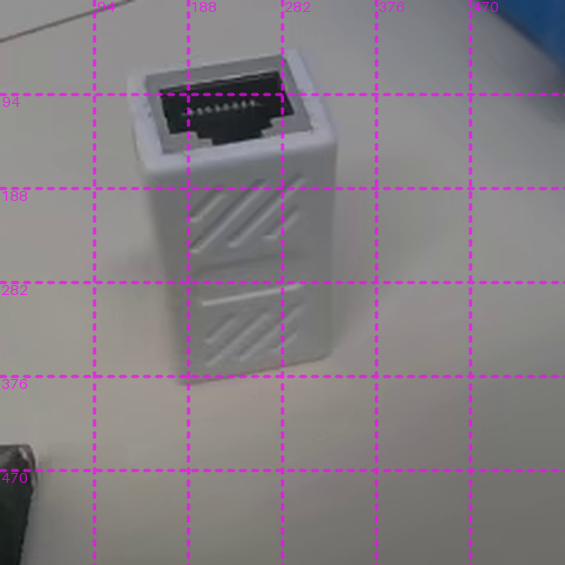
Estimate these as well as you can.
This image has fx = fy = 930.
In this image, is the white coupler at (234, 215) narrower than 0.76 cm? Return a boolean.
false

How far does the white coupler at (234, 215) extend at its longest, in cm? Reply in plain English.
Estimated 3.6 cm.

